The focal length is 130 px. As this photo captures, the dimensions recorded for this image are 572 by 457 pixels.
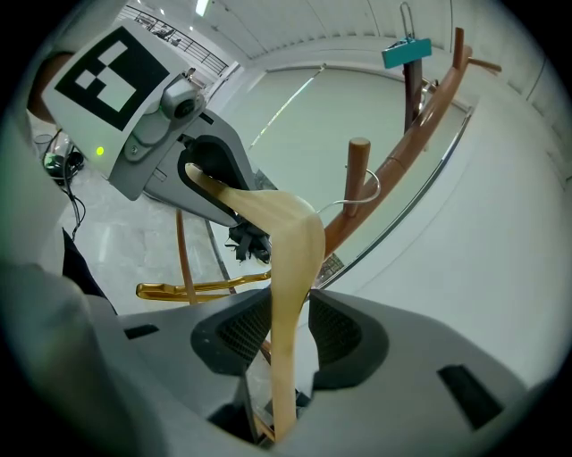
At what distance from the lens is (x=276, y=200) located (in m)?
0.14

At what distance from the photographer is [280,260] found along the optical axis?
4.57 inches

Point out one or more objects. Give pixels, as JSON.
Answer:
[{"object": "wire hook", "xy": [365, 197]}]

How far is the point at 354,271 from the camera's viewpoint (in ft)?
2.07

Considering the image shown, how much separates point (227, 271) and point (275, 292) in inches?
48.77

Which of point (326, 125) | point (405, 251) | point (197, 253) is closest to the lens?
point (405, 251)

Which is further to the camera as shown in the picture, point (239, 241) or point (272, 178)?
point (272, 178)

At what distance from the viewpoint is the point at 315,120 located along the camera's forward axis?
45.00 inches

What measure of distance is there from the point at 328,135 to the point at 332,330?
134.3 cm

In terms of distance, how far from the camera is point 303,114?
4.087 feet

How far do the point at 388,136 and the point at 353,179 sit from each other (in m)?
1.12

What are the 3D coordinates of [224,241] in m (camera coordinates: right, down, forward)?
(-0.623, 0.171, 1.253)

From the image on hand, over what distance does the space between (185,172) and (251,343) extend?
0.15 metres

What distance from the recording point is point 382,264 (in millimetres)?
556

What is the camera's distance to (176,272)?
1022 millimetres

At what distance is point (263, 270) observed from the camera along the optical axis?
1.15 m

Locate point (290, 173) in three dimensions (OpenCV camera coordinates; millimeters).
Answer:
(29, -480, 1229)

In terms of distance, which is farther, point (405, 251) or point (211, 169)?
point (405, 251)
